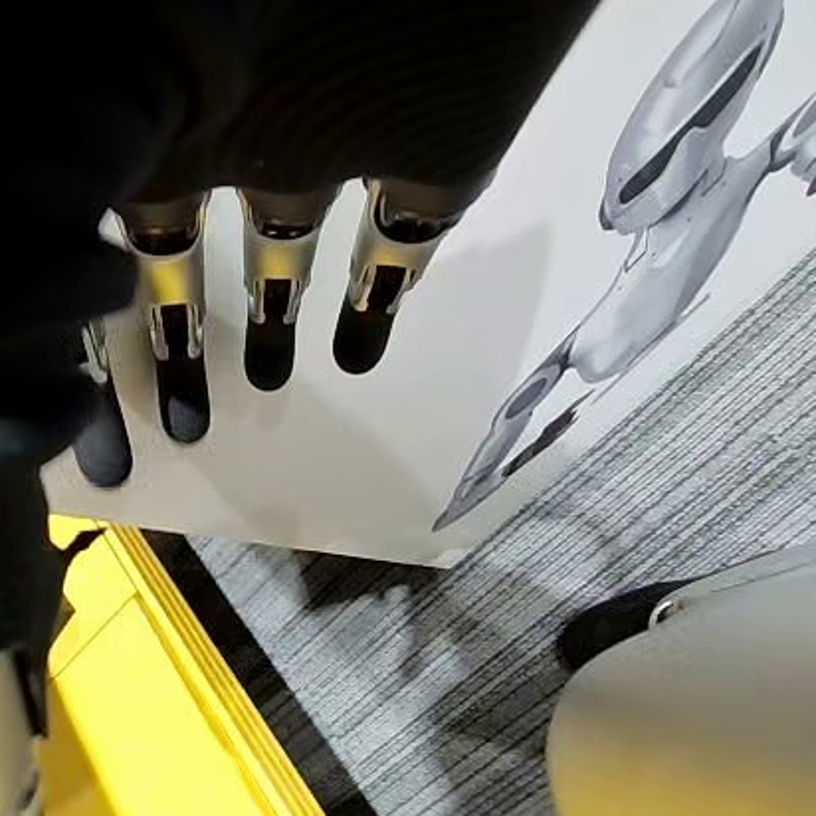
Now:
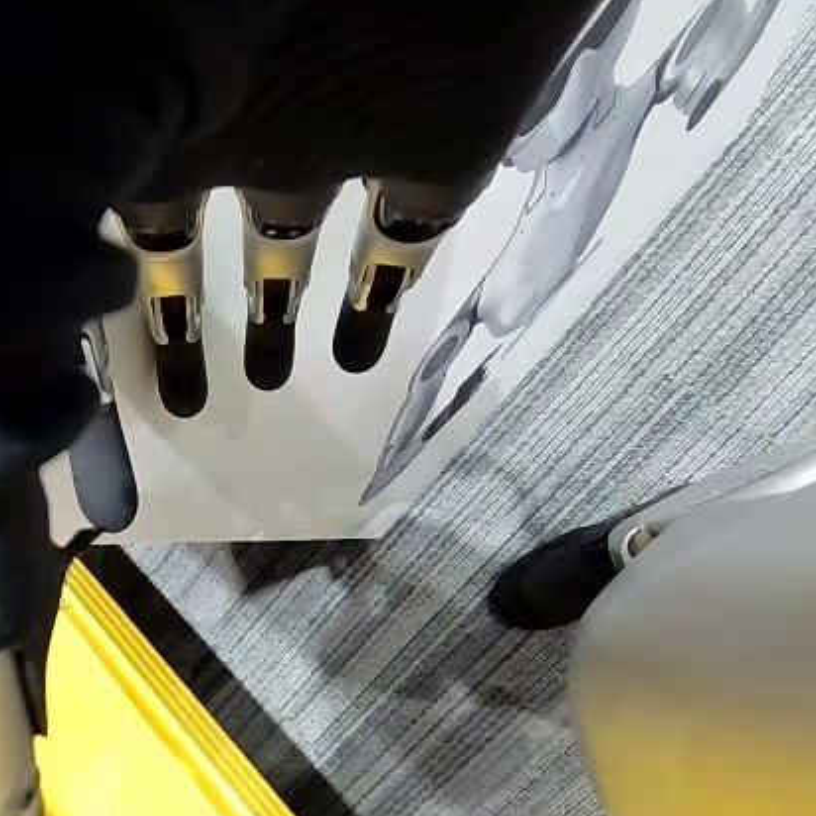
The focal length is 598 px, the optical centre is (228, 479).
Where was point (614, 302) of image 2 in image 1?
[722, 356]
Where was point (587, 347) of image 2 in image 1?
[688, 399]
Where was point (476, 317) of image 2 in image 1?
[567, 363]
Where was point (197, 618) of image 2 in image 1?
[257, 626]
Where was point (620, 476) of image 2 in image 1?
[711, 534]
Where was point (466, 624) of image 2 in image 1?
[530, 667]
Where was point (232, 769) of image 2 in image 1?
[279, 773]
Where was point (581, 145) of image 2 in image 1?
[686, 210]
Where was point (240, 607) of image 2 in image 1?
[300, 620]
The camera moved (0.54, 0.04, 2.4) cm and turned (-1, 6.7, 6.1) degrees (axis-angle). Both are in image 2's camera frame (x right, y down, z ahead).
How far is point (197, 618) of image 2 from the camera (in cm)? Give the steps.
In image 1: (257, 626)
Lens distortion: small
Without the rotation = (257, 626) rotated by (1, -6.7, -6.1) degrees = (202, 615)
Parallax in x = 202 - 197 = 5 px, too small to triangulate
Depth ~ 66.0 cm
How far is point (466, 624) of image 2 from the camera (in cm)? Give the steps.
In image 1: (530, 667)
Lens distortion: small
Without the rotation = (530, 667) rotated by (1, -6.7, -6.1) degrees = (462, 619)
Parallax in y = 619 - 624 = -5 px, too small to triangulate
Depth ~ 54.7 cm
